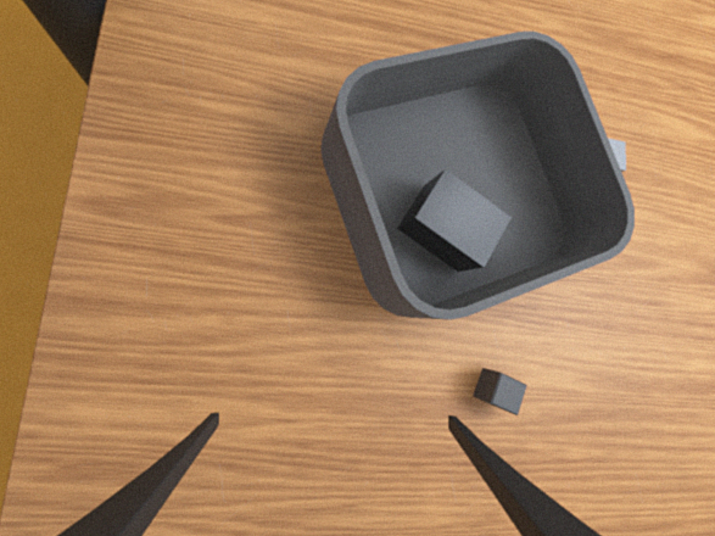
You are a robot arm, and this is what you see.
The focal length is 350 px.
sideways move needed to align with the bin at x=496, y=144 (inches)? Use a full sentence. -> The left-right offset of the bin at x=496, y=144 with respect to the end effector is 6.6 in to the right.
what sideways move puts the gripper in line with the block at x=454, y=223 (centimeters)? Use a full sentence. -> The arm's lateral step to align the jaws with the block at x=454, y=223 is 10.3 cm to the right.
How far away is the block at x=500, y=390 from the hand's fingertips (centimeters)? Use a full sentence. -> The Euclidean distance from the gripper fingertips to the block at x=500, y=390 is 23.6 cm.
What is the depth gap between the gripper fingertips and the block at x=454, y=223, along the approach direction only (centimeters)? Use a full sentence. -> Looking down the gripper's axis, the fingertips are behind the block at x=454, y=223 by 17.4 cm.
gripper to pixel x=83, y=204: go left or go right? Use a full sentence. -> Relative to my fingers, pixel x=83, y=204 is on my left.
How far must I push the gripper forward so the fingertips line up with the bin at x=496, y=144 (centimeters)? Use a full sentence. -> Measured along the approach axis, the fingertips are short of the bin at x=496, y=144 by 24.1 cm.
